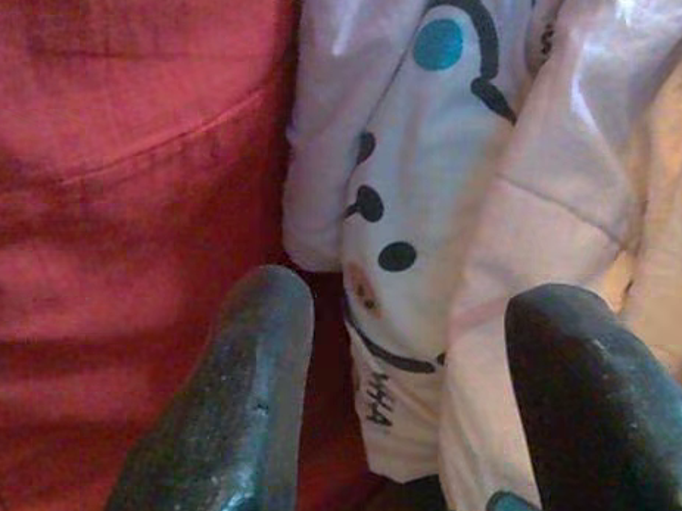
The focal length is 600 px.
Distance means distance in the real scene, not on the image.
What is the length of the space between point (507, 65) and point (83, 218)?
0.196 metres

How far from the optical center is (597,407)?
6.9cm

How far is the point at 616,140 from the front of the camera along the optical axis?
0.232 m

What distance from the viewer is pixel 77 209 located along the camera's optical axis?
0.235 metres

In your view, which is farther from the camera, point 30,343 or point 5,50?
point 30,343

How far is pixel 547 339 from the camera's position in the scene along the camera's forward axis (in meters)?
0.085

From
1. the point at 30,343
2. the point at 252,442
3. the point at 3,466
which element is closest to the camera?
the point at 252,442

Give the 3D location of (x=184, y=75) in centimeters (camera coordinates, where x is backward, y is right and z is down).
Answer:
(-24.4, -6.3, -7.2)

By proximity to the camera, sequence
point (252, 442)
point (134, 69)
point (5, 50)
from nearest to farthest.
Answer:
point (252, 442) < point (5, 50) < point (134, 69)

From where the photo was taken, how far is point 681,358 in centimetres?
19.3

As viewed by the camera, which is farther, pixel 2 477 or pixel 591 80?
pixel 2 477

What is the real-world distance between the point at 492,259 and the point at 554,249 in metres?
0.029

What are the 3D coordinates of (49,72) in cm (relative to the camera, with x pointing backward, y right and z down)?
(-19.6, -9.3, -5.8)

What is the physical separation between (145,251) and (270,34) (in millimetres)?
115

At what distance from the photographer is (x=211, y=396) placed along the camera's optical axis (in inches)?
2.60

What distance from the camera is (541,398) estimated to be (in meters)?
0.087

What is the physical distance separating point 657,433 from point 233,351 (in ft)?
0.159

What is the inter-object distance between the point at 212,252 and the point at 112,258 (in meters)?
0.063

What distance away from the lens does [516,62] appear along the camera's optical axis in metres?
0.274

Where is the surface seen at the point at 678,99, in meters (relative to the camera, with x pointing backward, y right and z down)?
(-0.219, 0.126, -0.058)

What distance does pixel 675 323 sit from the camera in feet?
0.644

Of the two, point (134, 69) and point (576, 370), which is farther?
point (134, 69)

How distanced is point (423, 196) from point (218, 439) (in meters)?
0.252
